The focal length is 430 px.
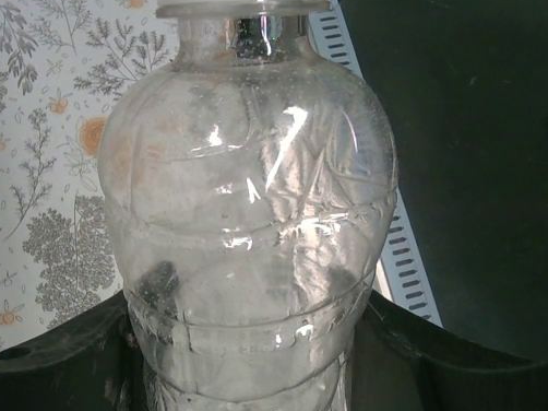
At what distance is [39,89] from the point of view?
41.6 cm

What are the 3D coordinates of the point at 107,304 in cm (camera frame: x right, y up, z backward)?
(-4.2, -2.5, -10.4)

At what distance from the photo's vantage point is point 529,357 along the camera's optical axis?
1.389 feet

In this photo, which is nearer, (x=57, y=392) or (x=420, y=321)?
(x=57, y=392)

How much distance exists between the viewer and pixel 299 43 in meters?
0.080

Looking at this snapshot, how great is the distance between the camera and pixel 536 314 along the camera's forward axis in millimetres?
435

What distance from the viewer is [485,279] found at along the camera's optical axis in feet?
1.433

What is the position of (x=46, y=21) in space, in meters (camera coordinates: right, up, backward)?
(-0.237, 0.192, -0.435)

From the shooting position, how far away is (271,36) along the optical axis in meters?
0.076

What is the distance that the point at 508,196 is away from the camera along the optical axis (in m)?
0.462

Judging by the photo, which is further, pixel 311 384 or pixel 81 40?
pixel 81 40

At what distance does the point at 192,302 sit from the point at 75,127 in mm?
397

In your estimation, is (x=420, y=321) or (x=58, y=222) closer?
(x=420, y=321)

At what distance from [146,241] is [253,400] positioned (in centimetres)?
3.7

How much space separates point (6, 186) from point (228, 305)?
1.323ft

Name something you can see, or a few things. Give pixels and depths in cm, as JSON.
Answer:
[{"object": "bottle", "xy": [248, 209], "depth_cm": 6.8}]

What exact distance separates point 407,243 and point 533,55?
27.6 cm

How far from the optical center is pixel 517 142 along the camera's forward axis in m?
0.479
